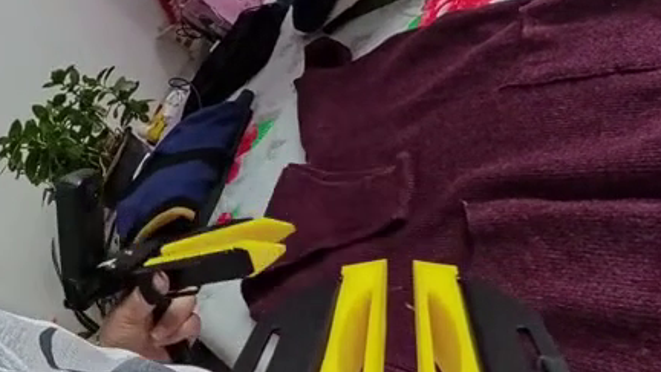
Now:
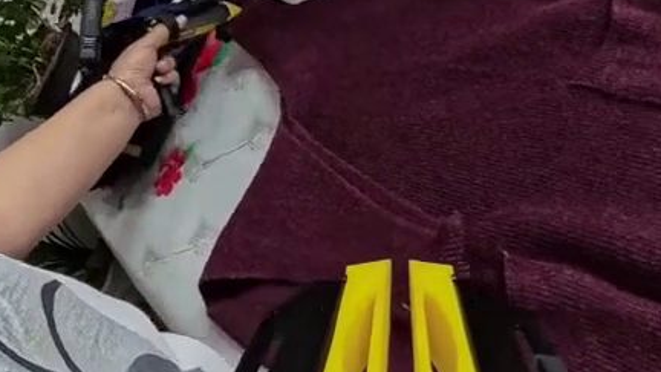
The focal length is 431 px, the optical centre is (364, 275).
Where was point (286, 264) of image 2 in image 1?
[310, 259]
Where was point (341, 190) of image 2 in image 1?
[349, 199]
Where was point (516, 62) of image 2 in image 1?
[463, 85]
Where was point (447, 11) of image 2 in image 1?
[417, 68]
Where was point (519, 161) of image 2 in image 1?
[471, 145]
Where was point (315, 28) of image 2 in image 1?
[325, 99]
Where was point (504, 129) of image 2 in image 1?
[459, 129]
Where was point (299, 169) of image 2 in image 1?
[317, 193]
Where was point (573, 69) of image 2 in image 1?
[501, 78]
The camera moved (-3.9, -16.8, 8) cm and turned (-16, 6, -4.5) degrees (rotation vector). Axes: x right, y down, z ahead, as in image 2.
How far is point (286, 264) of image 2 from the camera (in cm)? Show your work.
In image 1: (310, 259)
Lens distortion: small
Corrected for the turn = (310, 259) rotated by (16, -6, 4.5) degrees = (265, 126)
Disparity in y = 126 − 264 = -138 px
Pixels from centre = 126 − 275 = -149 px
Depth = (focal length × move down − pixels from centre × move ahead) ÷ disparity = (431 × (-16.8) − (-149) × 8) ÷ (-138) = (-7240.8 − (-1192)) ÷ (-138) = -6048.8 ÷ (-138) = 43.8 cm
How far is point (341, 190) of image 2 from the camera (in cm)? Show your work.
In image 1: (349, 199)
Lens distortion: small
Corrected for the turn = (349, 199) rotated by (16, -6, 4.5) degrees = (311, 60)
Disparity in y = 60 − 190 = -130 px
Pixels from centre = 60 − 275 = -215 px
Depth = (focal length × move down − pixels from centre × move ahead) ÷ disparity = (431 × (-16.8) − (-215) × 8) ÷ (-130) = (-7240.8 − (-1720)) ÷ (-130) = -5520.8 ÷ (-130) = 42.5 cm
